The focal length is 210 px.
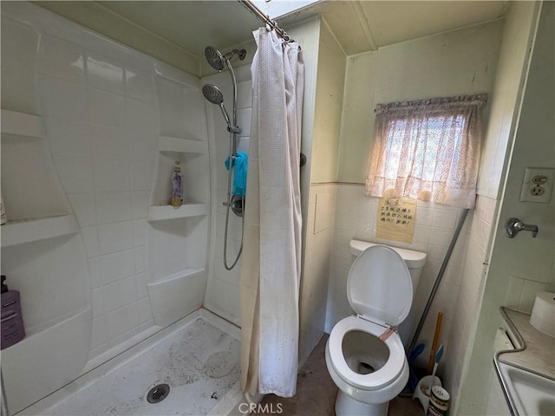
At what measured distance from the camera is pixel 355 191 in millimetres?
1499

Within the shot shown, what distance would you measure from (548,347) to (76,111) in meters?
2.07

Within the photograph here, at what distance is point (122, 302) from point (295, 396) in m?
1.21

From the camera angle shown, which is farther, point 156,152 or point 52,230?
point 156,152

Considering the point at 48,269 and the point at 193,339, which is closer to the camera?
the point at 48,269

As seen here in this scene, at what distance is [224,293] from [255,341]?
2.12ft

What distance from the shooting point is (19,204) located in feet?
3.22

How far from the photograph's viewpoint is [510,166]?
71 cm

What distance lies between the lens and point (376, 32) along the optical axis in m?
1.20

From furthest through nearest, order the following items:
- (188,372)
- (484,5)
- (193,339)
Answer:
1. (193,339)
2. (188,372)
3. (484,5)

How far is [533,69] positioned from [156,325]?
2.28 metres

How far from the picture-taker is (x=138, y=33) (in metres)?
1.24

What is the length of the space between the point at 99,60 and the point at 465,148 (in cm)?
201

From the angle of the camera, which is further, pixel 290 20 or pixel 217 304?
pixel 217 304

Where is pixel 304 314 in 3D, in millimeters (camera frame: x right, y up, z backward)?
(175, -682, -1368)

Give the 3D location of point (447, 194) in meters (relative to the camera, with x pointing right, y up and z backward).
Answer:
(0.96, 0.08, -1.20)

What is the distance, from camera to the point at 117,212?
1288 millimetres

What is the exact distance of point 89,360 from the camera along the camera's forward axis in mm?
1215

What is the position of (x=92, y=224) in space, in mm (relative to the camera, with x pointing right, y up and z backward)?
(-1036, -95, -1193)

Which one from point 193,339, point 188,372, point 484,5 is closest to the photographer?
point 484,5

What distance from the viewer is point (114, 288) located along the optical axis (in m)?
1.31

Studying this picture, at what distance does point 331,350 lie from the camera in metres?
1.06

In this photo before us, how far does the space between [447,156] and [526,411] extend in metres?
1.10
